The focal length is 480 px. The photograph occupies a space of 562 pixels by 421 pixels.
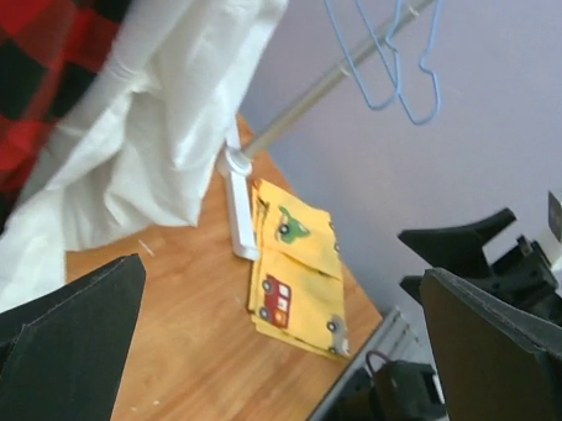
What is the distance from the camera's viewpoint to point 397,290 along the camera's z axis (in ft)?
3.016

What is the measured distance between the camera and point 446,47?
771 millimetres

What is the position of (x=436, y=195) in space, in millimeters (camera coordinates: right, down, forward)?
(271, -26, 839)

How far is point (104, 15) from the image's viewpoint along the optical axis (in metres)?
0.310

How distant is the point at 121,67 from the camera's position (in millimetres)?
340

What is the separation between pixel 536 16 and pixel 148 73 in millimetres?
609

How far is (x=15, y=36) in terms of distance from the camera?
237mm

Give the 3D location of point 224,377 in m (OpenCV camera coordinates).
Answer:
(-0.068, 0.198, 0.572)

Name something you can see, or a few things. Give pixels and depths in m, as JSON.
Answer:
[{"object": "hanging shirts", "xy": [176, 95], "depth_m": 0.376}]

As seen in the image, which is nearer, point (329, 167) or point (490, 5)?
point (490, 5)

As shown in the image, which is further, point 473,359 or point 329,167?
point 329,167

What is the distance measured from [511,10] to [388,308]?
55.4cm

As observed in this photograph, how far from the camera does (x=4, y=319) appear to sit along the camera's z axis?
92mm

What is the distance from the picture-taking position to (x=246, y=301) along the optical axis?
665mm

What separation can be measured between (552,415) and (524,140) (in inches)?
30.22

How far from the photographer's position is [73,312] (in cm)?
10.1

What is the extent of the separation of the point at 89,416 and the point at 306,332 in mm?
617

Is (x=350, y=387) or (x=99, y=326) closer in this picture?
(x=99, y=326)
